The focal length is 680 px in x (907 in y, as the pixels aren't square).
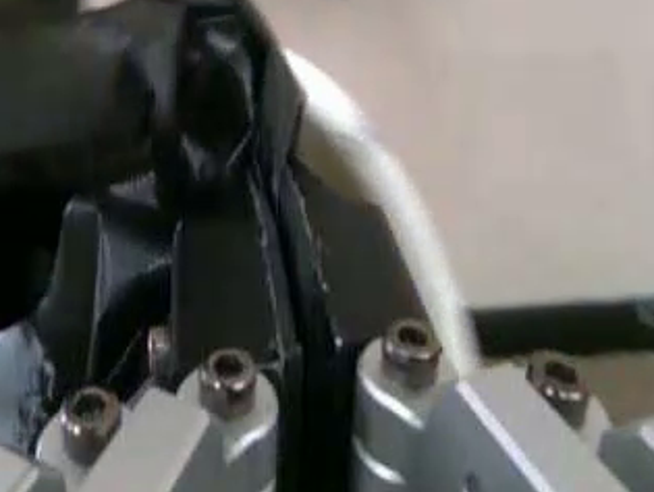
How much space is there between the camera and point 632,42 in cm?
47.4

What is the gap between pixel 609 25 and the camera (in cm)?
46.8

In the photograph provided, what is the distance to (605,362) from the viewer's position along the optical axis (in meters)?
0.674

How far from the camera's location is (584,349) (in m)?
0.677

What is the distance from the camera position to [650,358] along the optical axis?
663mm

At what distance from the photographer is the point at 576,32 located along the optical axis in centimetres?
47.4

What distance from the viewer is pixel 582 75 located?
49.5 cm

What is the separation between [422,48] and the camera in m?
0.496
